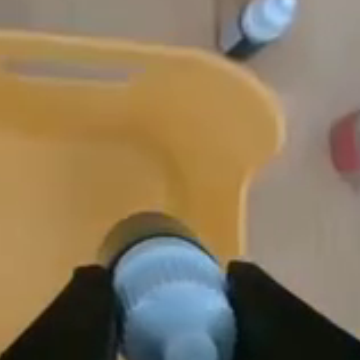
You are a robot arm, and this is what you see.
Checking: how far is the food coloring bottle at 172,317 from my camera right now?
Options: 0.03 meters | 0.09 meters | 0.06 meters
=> 0.09 meters
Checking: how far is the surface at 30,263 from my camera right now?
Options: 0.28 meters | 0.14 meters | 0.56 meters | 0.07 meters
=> 0.28 meters
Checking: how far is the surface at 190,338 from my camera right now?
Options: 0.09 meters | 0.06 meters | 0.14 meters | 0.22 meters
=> 0.09 meters
